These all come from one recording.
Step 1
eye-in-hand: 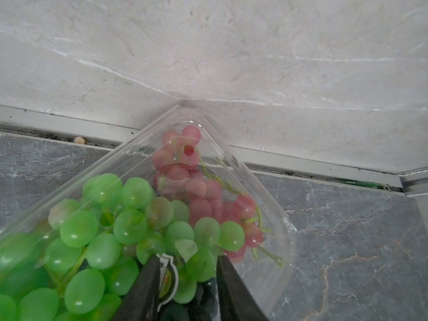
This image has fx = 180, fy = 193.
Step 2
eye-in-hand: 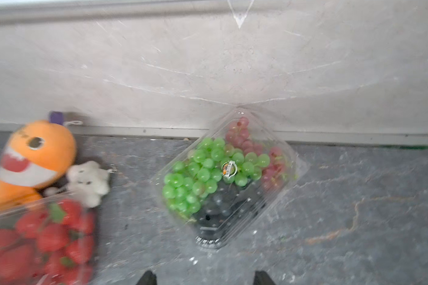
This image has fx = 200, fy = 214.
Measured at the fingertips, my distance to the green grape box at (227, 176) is 20 cm.
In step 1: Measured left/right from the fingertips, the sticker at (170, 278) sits 1 cm left.
